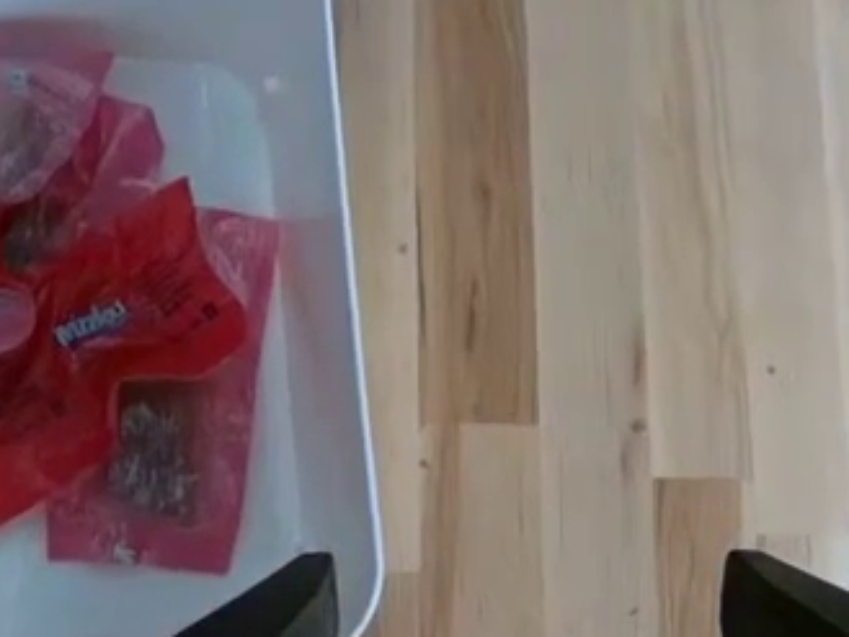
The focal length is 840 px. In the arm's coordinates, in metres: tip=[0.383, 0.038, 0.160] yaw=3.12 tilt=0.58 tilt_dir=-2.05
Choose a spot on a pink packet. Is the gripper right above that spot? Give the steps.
Pink packet: at (145, 517)
Spot straight below the gripper: (350, 580)
Error right in the picture ~ -0.062 m
Error up in the picture ~ 0.018 m
Picture right, in the arm's axes = (cos(yaw), sin(yaw)) = (cos(3.12), sin(3.12)) = (-1.000, 0.022)
Picture up, in the arm's axes = (-sin(yaw), cos(yaw)) = (-0.022, -1.000)
Move = error right * picture right + error up * picture up = -0.062 * (-1.000, 0.022) + 0.018 * (-0.022, -1.000) = (0.062, -0.019) m
New position = tip + move = (0.383, 0.038) + (0.062, -0.019) = (0.445, 0.019) m
Distance to move = sqrt(0.062**2 + (-0.019)**2) = 0.065 m
Lined up (within 0.02 m)? 0.065 >= 0.02, so no
